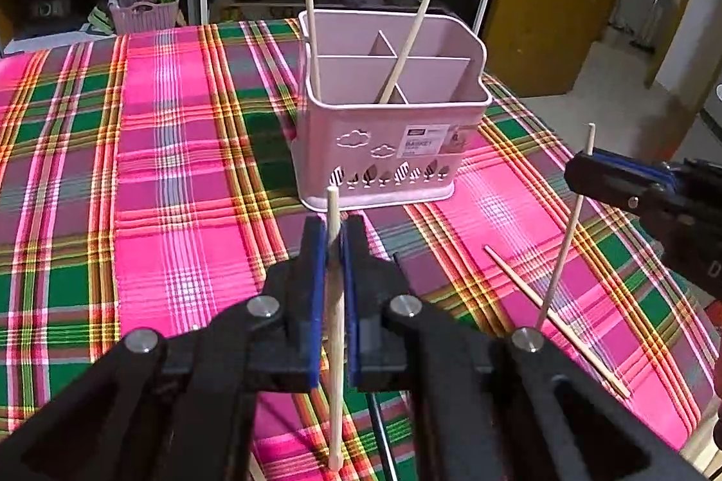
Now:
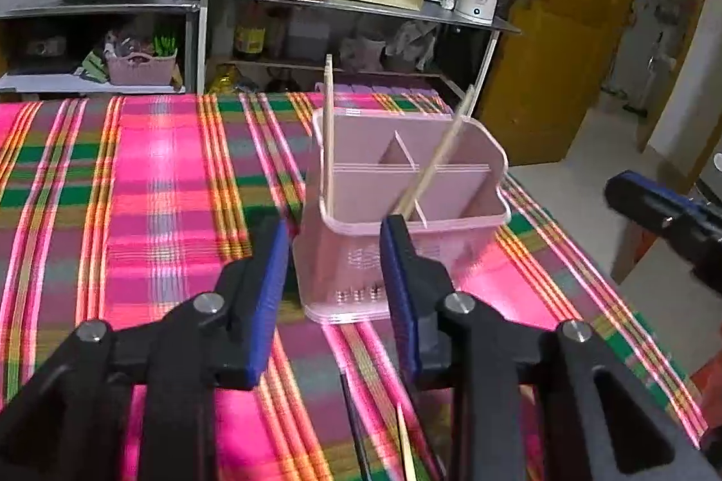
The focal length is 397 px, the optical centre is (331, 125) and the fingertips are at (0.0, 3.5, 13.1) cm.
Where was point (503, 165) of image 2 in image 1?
[484, 59]
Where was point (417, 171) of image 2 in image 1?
[398, 58]
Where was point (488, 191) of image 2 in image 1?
[470, 80]
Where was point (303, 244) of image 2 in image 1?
[300, 146]
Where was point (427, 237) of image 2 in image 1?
[412, 118]
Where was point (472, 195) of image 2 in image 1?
[455, 84]
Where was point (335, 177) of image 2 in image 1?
[320, 63]
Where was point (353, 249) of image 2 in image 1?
[341, 133]
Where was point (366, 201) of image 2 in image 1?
[352, 85]
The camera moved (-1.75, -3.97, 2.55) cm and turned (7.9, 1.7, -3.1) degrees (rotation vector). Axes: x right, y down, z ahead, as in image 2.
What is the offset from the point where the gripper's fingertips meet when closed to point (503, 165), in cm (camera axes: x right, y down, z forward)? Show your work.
Match in image 1: (484, 59)
Lens distortion: too large to triangulate
Depth by eye ≈ 28.9 cm
Right of the camera ≈ 13.5 cm
Down from the camera ≈ 3.2 cm
From the fingertips = (right, down, depth) − fingertips = (13.5, 3.2, 28.9) − (0.0, 3.5, 13.1) = (13.5, -0.3, 15.8) cm
Between the fingers? no
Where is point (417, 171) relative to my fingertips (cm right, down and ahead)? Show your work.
Match in image 1: (398, 58)
Lens distortion: small
Without the rotation = (398, 58) rotated by (-7.9, -1.7, 3.1) degrees = (387, 117)
Parallax in y = 117 − 171 = -54 px
Pixels from centre = 117 − 125 = -8 px
Depth = (focal length × move down − pixels from centre × move ahead) / parallax = (397 × (-3.97) − (-8) × 2.55) / (-54) = (-1576.09 − (-20.4)) / (-54) = -1555.69 / (-54) = 28.8 cm
Right of the camera = (x − centre x) × depth / focal length = (417 − 331) × 28.8 / 397 = 6.2 cm
Down from the camera = (y − centre y) × depth / focal length = (171 − 125) × 28.8 / 397 = 3.3 cm
From the fingertips = (right, down, depth) − fingertips = (6.2, 3.3, 28.8) − (0.0, 3.5, 13.1) = (6.2, -0.2, 15.7) cm
Between the fingers? no
